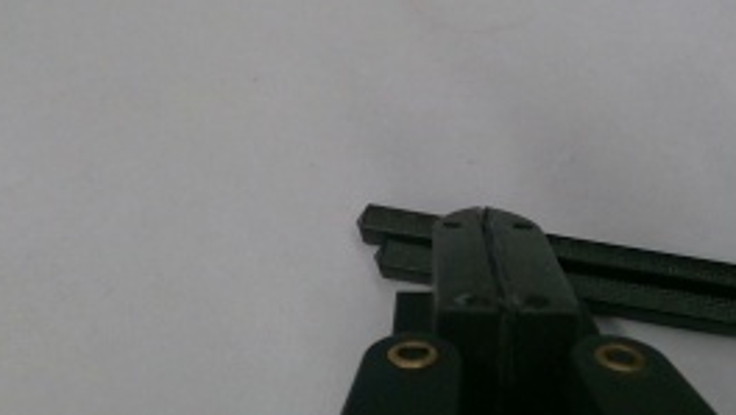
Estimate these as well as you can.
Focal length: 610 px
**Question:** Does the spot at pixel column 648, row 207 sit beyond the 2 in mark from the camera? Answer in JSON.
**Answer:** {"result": true}

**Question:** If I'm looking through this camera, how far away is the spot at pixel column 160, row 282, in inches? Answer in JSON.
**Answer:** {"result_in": 4.9}

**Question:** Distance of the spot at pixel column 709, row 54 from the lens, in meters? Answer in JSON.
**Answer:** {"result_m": 0.128}

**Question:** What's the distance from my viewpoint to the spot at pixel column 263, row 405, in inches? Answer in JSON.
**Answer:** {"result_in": 4.3}

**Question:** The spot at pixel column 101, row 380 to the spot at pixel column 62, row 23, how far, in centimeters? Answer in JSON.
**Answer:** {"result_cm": 9.5}

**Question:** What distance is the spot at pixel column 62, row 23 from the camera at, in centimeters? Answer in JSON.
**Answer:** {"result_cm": 16.2}

